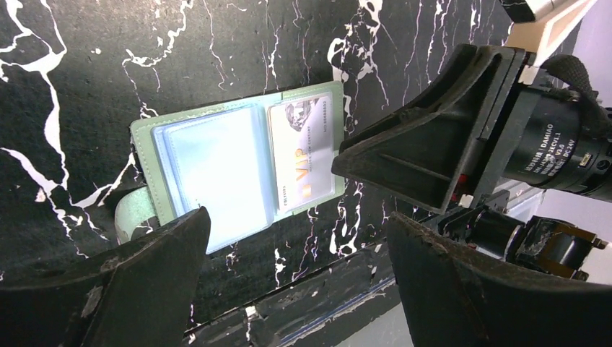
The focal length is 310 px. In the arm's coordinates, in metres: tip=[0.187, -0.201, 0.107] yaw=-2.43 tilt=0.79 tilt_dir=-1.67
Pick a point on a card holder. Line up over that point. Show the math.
Card holder: at (237, 155)
Going straight down, the gripper lands at: (226, 168)
Error right in the picture ≈ 0.009 m
Error up in the picture ≈ 0.007 m
Picture right, in the arm's axes = (cos(yaw), sin(yaw)) = (cos(-2.43), sin(-2.43)) = (-0.757, -0.653)
Picture up, in the arm's axes = (-sin(yaw), cos(yaw)) = (0.653, -0.757)
Move = error right × picture right + error up × picture up = 0.009 × (-0.757, -0.653) + 0.007 × (0.653, -0.757) = (-0.002, -0.011) m
Goal = tip + move = (0.187, -0.201) + (-0.002, -0.011) = (0.185, -0.212) m
Distance to move = √((-0.002)² + (-0.011)²) = 0.011 m
Lined up before moving (within 0.02 m)? 0.011 < 0.02, so yes
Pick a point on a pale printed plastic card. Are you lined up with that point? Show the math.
Pale printed plastic card: at (300, 119)
Going straight down, the gripper lands at: (226, 168)
Error right in the picture ≈ 0.063 m
Error up in the picture ≈ 0.025 m
Picture right, in the arm's axes = (cos(yaw), sin(yaw)) = (cos(-2.43), sin(-2.43)) = (-0.757, -0.653)
Picture up, in the arm's axes = (-sin(yaw), cos(yaw)) = (0.653, -0.757)
Move = error right × picture right + error up × picture up = 0.063 × (-0.757, -0.653) + 0.025 × (0.653, -0.757) = (-0.031, -0.060) m
Goal = tip + move = (0.187, -0.201) + (-0.031, -0.060) = (0.156, -0.261) m
Distance to move = √((-0.031)² + (-0.060)²) = 0.068 m
Lined up (within 0.02 m)? 0.068 ≥ 0.02, so no
